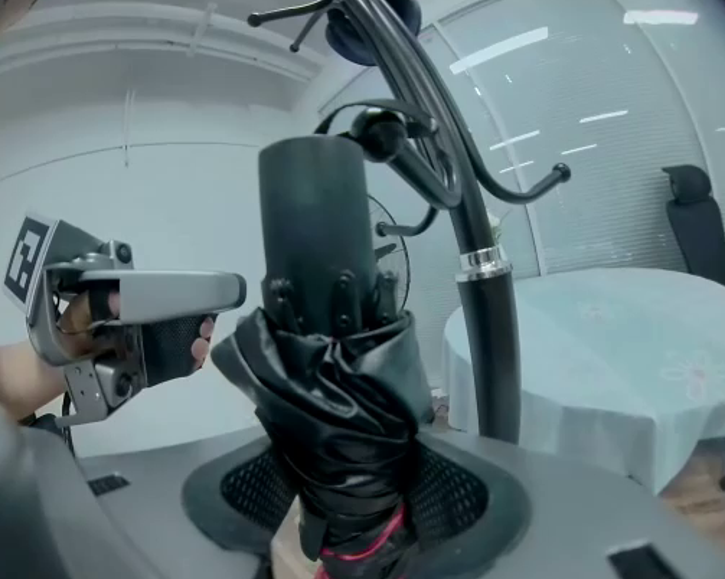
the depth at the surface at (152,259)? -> about 84.4 cm
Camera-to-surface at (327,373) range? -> about 6.9 cm
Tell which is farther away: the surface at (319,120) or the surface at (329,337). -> the surface at (319,120)
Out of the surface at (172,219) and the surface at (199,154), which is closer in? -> the surface at (172,219)
